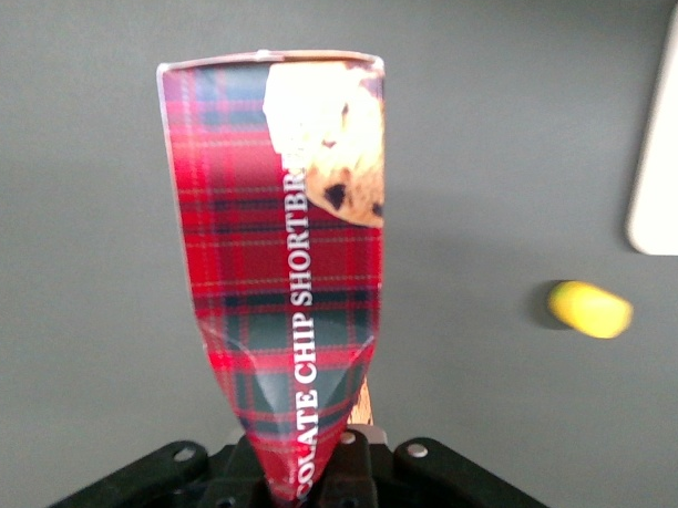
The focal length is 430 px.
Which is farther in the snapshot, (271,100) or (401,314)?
(401,314)

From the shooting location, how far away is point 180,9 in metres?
0.376

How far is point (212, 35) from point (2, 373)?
1.314ft

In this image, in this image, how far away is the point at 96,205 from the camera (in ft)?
1.341

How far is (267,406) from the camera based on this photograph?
88mm

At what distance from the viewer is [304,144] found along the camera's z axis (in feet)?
0.269

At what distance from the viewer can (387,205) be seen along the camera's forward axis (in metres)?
0.428

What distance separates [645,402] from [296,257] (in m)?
0.585

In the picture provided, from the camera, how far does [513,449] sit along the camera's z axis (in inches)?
19.94

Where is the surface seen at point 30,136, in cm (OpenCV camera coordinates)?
(-27.9, -10.6, 38.9)

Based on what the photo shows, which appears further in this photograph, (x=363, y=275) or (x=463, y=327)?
(x=463, y=327)

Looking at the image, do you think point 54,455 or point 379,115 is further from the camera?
point 54,455

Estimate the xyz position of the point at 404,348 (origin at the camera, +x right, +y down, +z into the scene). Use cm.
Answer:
(7.2, 10.3, 46.7)

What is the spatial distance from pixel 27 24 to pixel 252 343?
1.413 ft

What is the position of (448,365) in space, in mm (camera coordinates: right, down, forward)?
(122, 125, 476)

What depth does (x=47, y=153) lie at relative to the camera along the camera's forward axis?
39.4 cm

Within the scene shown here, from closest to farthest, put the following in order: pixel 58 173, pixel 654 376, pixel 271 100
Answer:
pixel 271 100 < pixel 58 173 < pixel 654 376

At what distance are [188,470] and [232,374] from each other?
0.036 m

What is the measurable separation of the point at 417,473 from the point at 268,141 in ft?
0.269

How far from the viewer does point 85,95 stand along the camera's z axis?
0.384 m

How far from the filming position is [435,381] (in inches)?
18.87

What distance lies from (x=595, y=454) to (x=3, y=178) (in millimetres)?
707

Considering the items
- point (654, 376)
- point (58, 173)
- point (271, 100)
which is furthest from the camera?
point (654, 376)
